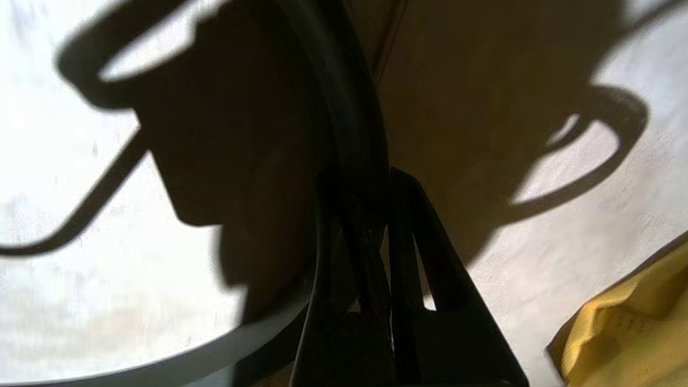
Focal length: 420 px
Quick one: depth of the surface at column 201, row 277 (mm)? 154 mm.
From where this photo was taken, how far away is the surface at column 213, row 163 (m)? 0.118 m.
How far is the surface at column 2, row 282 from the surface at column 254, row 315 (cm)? 8.8 cm.
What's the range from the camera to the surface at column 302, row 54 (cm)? 9.6 cm.
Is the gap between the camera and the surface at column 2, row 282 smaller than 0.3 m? Yep.
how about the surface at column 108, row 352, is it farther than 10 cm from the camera Yep.
